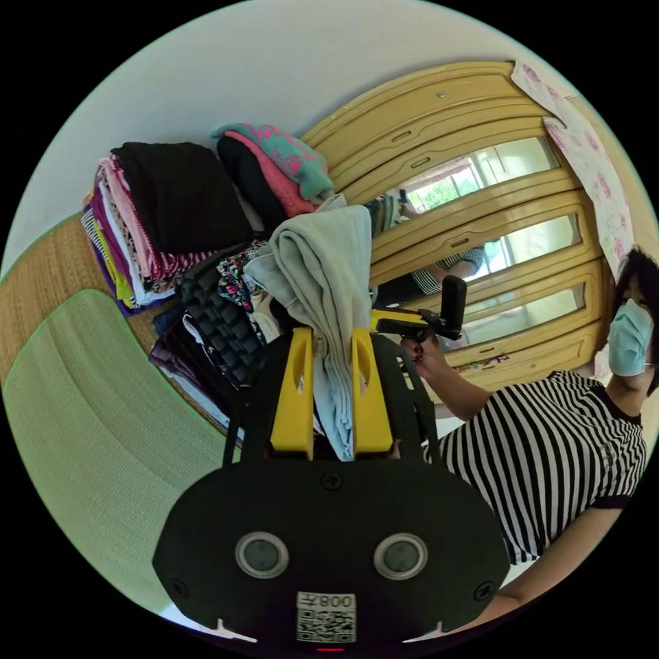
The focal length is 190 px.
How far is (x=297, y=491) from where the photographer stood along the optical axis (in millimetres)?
43

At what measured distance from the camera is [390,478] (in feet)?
0.152

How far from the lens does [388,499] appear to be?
41mm

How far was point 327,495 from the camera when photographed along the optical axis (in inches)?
1.69

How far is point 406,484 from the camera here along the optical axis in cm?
4.4

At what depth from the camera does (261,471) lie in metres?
0.048

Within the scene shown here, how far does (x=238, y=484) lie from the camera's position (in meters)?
0.043

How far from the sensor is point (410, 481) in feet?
0.147

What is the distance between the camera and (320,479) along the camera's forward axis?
47 mm
